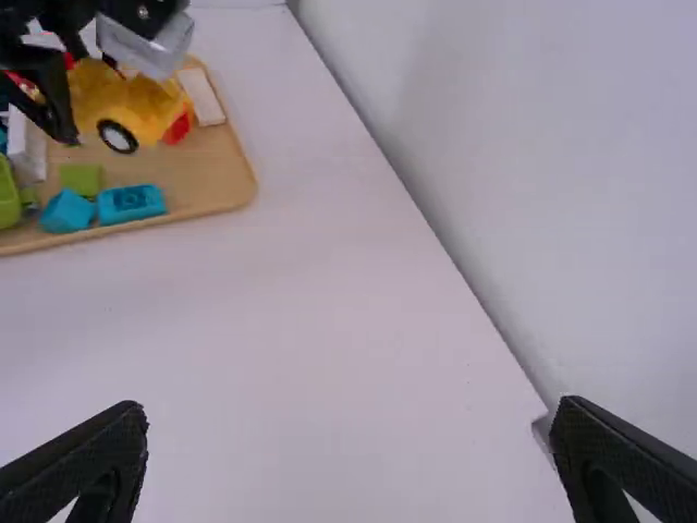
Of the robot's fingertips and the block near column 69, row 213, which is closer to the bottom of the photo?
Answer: The robot's fingertips.
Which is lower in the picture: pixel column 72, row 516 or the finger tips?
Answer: Pixel column 72, row 516.
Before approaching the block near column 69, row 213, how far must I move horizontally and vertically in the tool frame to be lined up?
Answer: Left 26 cm and down 5 cm.
